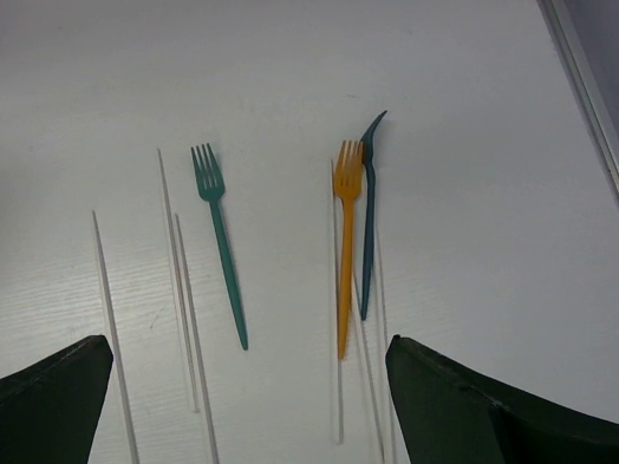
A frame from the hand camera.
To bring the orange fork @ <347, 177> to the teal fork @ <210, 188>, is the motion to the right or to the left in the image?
left
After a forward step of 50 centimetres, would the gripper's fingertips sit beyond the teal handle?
yes
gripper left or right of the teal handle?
right
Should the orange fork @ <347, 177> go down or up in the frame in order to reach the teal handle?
down
